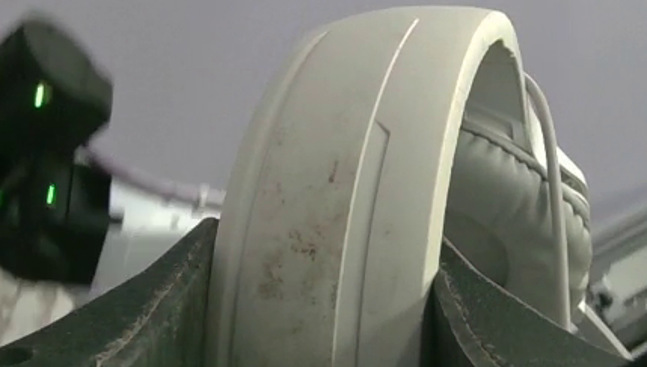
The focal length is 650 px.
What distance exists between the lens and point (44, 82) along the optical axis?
0.345 metres

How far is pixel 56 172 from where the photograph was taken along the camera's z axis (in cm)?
40.3

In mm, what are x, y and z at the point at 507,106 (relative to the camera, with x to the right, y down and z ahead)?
(58, -24, 201)

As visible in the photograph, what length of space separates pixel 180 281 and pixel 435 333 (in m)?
0.041

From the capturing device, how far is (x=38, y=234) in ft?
1.276

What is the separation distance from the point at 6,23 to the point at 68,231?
1.604 ft

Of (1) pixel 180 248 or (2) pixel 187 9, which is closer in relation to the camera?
(1) pixel 180 248

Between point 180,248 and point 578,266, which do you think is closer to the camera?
point 180,248

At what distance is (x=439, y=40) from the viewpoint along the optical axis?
0.126m

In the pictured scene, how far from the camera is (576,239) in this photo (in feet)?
0.712

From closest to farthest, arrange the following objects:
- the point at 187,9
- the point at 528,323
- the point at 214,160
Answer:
the point at 528,323 → the point at 187,9 → the point at 214,160

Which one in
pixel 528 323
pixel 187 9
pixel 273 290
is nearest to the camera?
pixel 528 323

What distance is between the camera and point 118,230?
418 mm

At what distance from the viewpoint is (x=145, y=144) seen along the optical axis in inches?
33.08

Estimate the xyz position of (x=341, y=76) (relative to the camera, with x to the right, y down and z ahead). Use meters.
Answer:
(0.003, -0.020, 0.123)

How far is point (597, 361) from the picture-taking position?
0.228 ft

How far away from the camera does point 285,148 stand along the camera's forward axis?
0.384ft

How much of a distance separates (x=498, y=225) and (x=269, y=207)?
0.386ft

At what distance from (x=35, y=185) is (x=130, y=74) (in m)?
0.440

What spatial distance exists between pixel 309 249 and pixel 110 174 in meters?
0.366

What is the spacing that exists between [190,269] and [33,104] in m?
0.279

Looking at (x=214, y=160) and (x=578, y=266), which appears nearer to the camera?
(x=578, y=266)

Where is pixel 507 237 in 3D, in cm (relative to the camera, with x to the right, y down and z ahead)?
(6.0, 1.8, 21.2)
